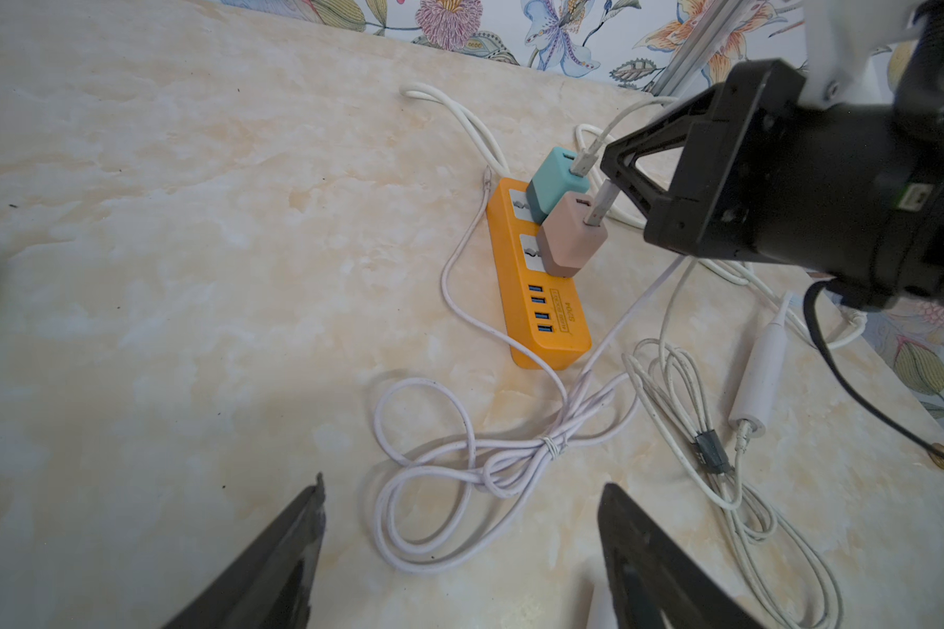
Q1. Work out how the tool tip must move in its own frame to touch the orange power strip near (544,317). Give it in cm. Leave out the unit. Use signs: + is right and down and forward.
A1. (5.6, 2.9, 15.3)

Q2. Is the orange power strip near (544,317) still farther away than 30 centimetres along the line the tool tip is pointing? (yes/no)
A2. No

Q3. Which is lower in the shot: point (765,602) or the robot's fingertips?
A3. Point (765,602)

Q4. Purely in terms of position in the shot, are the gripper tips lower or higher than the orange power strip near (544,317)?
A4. Lower

